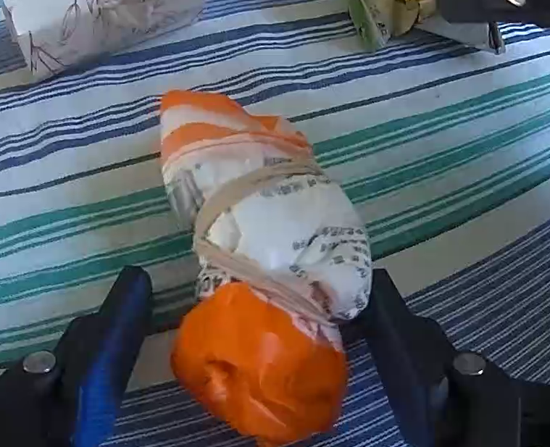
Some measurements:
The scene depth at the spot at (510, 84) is 18.0 cm.
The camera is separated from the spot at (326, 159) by 15.2 cm.
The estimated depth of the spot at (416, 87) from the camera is 17.4 cm.
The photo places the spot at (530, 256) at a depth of 13.6 cm.
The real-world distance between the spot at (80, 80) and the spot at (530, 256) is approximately 18.3 cm.
